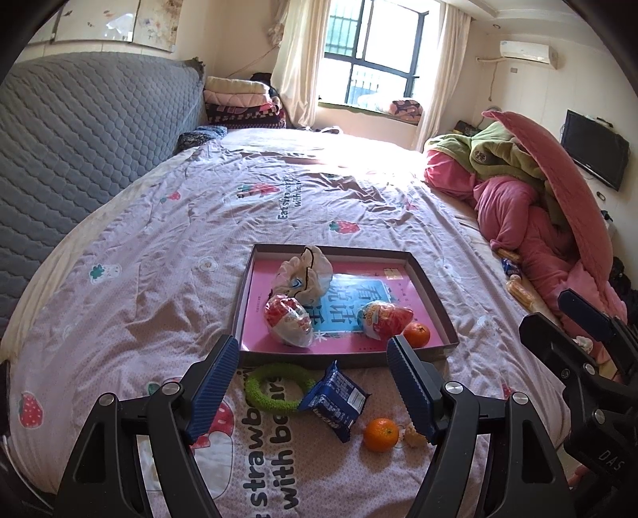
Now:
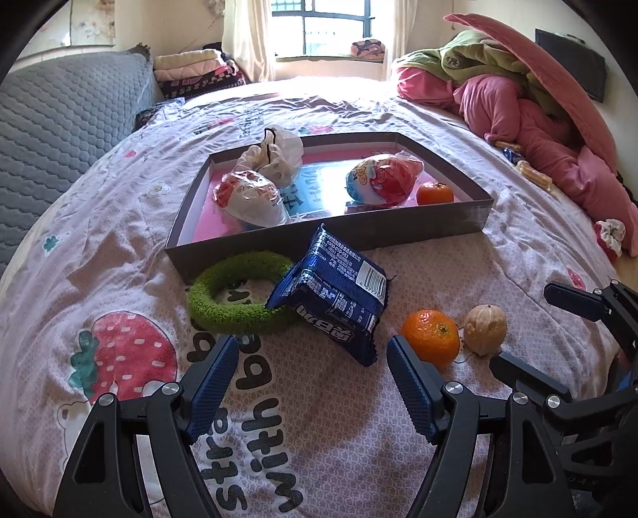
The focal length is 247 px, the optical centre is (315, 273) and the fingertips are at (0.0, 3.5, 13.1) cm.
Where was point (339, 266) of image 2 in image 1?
[340, 392]
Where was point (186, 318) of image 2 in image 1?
[243, 397]
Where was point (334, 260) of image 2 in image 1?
[338, 388]
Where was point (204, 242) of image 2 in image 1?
[260, 353]
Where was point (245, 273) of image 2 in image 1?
[281, 375]
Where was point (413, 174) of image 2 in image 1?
[404, 323]
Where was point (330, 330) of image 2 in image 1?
[328, 422]
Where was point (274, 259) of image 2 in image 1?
[302, 371]
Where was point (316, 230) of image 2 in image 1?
[331, 364]
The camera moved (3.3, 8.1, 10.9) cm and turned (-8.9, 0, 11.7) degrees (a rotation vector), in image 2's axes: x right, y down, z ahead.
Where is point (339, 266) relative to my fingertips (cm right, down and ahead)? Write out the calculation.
In image 1: (340, 392)
Lens distortion: too large to triangulate
Estimated depth ≈ 13.8 cm
Right of the camera = (x - centre x) * depth / focal length = (339 - 315) * 13.8 / 247 = 1.3 cm
Down from the camera = (y - centre y) * depth / focal length = (266 - 273) * 13.8 / 247 = -0.4 cm
From the fingertips = (right, down, depth) - fingertips = (1.3, -0.4, 13.8) - (0.0, 3.5, 13.1) = (1.3, -3.9, 0.7) cm
Between the fingers? no
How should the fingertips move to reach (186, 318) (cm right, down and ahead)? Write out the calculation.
In image 1: (243, 397)
Lens distortion: significant, but it mostly cancels in the depth
Without the rotation = (243, 397) rotated by (8.9, 0, -11.7) degrees = (269, 363)
Parallax in x = 269 - 186 = 83 px
Pixels from centre = 269 - 315 = -46 px
Depth = (focal length * move right - pixels from centre * move ahead) / parallax = (247 * 3.3 - (-46) * 10.9) / 83 = (815.1 - (-501.4)) / 83 = 1316.5 / 83 = 15.9 cm
Right of the camera ≈ -9.3 cm
Down from the camera ≈ 3.2 cm
From the fingertips = (right, down, depth) - fingertips = (-9.3, 3.2, 15.9) - (0.0, 3.5, 13.1) = (-9.3, -0.3, 2.8) cm
Between the fingers? no
